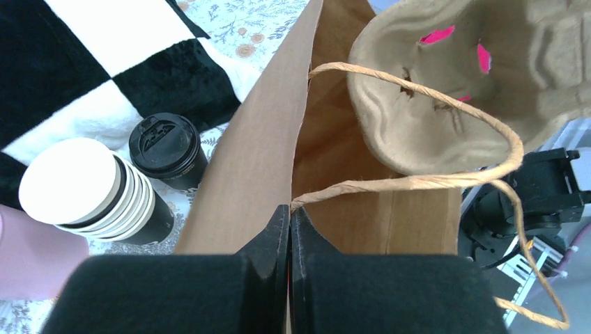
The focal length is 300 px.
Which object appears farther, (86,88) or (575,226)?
(575,226)

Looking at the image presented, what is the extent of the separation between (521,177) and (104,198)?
429 mm

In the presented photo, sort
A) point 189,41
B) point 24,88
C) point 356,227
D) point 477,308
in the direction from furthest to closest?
1. point 189,41
2. point 24,88
3. point 356,227
4. point 477,308

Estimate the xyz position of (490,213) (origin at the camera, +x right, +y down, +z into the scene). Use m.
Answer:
(0.259, 0.058, 0.397)

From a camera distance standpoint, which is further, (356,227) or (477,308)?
(356,227)

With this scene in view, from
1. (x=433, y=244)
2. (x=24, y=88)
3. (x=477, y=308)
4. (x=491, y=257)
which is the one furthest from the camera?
(x=491, y=257)

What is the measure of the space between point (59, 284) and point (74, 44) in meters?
0.315

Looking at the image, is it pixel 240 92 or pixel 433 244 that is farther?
pixel 240 92

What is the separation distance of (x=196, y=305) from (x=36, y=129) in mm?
454

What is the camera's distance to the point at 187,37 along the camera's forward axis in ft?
1.504

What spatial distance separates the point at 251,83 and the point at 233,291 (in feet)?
1.751

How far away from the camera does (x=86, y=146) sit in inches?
11.60

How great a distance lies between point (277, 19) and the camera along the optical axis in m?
0.625

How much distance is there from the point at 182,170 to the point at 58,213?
125 mm

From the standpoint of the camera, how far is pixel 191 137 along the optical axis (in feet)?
1.216

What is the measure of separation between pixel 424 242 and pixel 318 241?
0.123 meters

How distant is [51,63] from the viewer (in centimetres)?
36.1

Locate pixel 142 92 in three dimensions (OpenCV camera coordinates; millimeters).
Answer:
(-217, -109, 418)

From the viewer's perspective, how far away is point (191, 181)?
0.373 meters

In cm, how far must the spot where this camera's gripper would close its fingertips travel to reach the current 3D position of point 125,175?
23.8

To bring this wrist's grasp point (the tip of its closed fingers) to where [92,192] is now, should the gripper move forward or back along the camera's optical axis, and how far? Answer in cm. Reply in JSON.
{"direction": "forward", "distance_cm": 12.9}

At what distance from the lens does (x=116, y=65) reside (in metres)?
0.394

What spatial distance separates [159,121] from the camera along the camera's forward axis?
0.382 metres

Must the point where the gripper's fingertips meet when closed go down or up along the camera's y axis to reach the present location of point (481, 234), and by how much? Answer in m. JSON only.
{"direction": "down", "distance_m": 0.072}

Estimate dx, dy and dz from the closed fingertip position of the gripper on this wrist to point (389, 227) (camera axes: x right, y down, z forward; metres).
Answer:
(0.067, 0.022, 0.059)

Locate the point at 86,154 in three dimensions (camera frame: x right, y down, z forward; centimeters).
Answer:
(-20.7, -1.6, 29.2)

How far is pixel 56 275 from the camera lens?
15.13 inches
